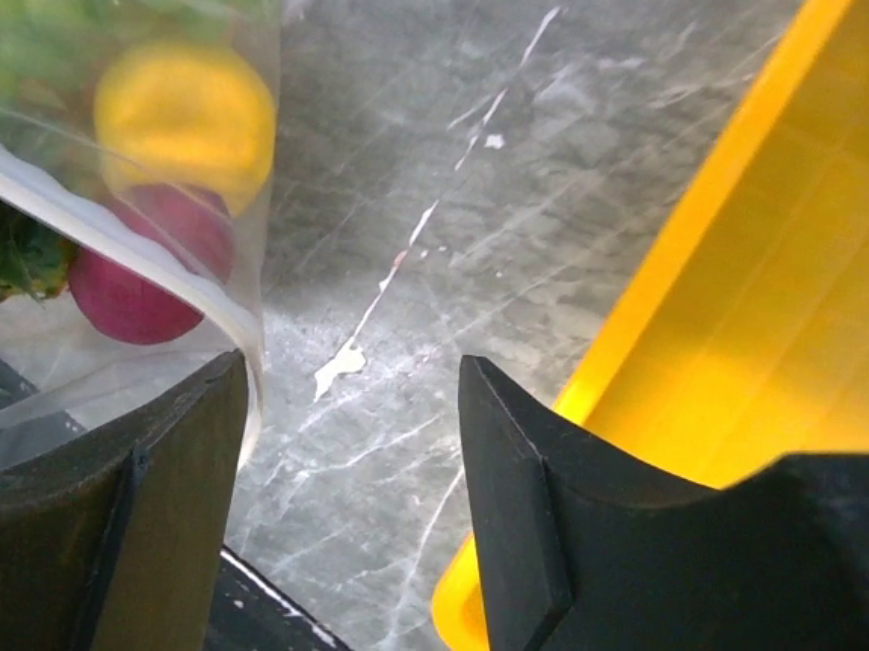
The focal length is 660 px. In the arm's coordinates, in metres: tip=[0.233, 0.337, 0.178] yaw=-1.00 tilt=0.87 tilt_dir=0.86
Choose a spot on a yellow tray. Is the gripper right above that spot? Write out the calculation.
Yellow tray: at (806, 333)
Where the gripper would land: (481, 308)
Offset right in the image: about 0.133 m
Offset up in the image: about -0.006 m
Image right, in the arm's axes = (cos(yaw), sin(yaw)) = (cos(-1.00), sin(-1.00)) = (0.540, -0.841)
Image up, in the arm's axes = (-sin(yaw), cos(yaw)) = (0.841, 0.540)
Move = offset right * image right + offset up * image up = 0.133 * (0.540, -0.841) + (-0.006) * (0.841, 0.540) = (0.067, -0.115) m
New position = tip + move = (0.233, 0.337) + (0.067, -0.115) = (0.300, 0.222) m
Distance to move = sqrt(0.067^2 + (-0.115)^2) = 0.133 m
Lined up (within 0.02 m)? 0.133 >= 0.02, so no
